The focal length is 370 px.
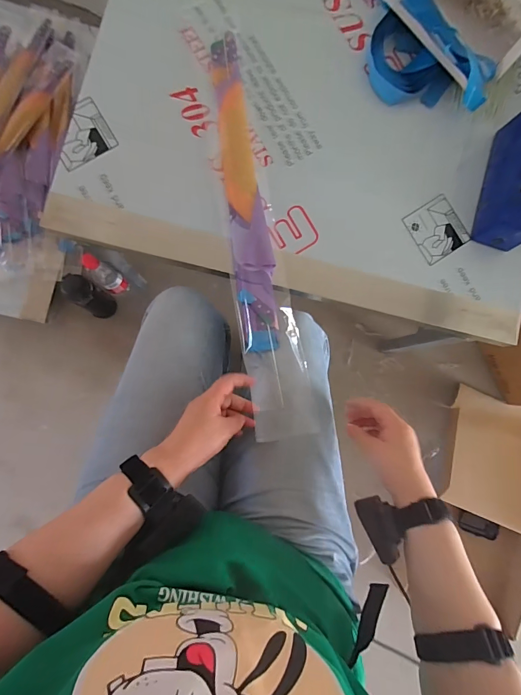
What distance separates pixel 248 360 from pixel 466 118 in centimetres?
56.1

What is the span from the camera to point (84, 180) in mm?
572

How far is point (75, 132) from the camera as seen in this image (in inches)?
22.67

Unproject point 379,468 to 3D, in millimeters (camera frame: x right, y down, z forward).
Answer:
(146, 149, 450)

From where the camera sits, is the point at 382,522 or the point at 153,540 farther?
the point at 382,522

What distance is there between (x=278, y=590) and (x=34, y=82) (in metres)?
1.162

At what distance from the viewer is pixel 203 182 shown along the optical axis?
58.1 centimetres

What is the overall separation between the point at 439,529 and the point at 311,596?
154mm

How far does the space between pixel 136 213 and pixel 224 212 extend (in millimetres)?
138

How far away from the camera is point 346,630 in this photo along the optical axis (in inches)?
15.07

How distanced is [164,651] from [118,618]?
0.074m

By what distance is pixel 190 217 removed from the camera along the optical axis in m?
0.566

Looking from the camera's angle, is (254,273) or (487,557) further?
(487,557)

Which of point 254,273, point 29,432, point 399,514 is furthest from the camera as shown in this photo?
point 29,432

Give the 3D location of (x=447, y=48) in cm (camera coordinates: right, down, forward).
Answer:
(29.8, -47.5, 58.3)

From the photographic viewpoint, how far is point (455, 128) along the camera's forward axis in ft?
2.037

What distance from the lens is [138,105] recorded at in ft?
1.936

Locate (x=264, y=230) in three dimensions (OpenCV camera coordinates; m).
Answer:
(0.005, -0.175, 0.546)

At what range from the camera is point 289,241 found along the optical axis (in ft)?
1.938

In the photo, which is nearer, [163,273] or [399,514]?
[399,514]

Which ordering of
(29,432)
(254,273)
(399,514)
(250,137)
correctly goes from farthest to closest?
(29,432)
(250,137)
(254,273)
(399,514)

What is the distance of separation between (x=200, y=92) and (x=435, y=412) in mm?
968

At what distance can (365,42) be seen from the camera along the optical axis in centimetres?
62.2
